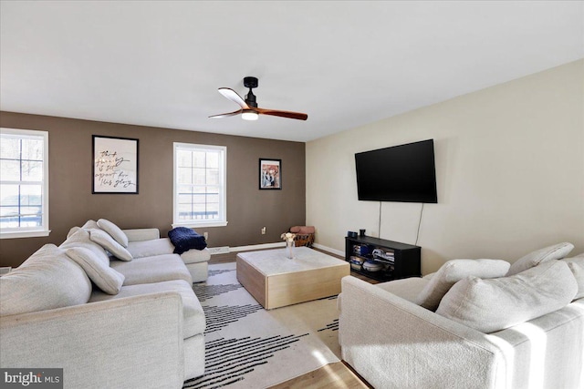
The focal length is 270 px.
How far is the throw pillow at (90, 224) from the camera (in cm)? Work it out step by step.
Edge pixels: (81, 227), (97, 226)
Physical span ≈ 21.2 cm
Span in the image = √((97 − 81)² + (227 − 226)²) = 16 px
Depth = focal length × physical span ÷ span in the image = 270 × 21.2 ÷ 16 = 357.8 cm
